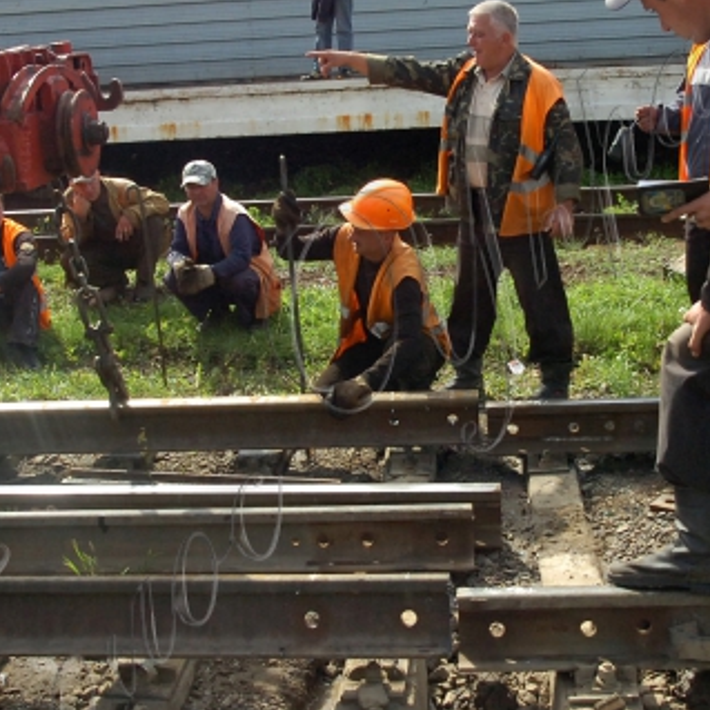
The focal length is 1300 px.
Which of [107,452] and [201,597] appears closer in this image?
[201,597]

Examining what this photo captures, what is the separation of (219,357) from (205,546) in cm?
287

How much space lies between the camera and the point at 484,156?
572 centimetres

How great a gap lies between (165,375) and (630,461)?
2553mm

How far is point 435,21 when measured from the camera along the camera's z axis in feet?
43.7

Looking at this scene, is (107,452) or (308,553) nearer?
(308,553)

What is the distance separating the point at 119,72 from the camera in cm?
1434

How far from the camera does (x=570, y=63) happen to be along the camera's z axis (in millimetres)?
13151

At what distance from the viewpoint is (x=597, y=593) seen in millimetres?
3549

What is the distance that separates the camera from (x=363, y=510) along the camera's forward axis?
13.5 ft

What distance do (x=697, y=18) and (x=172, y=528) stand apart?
7.21 ft

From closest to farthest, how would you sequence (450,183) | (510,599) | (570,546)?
(510,599) → (570,546) → (450,183)

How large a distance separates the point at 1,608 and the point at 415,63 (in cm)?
328

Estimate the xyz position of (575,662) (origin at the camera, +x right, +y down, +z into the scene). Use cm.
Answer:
(60, 84, 356)

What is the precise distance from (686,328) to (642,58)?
1028 centimetres

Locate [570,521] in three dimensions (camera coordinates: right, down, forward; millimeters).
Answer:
(790, 611, 4773)

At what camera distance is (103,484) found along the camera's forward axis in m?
4.93

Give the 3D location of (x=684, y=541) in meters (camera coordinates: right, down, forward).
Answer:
(0.91, 0.52, 3.60)

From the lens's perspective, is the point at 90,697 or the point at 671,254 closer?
the point at 90,697

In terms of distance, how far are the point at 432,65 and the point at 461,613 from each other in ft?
9.96

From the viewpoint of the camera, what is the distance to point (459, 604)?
11.6 feet

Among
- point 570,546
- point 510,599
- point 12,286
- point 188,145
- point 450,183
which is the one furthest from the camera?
point 188,145

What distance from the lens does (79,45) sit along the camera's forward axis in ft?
47.2
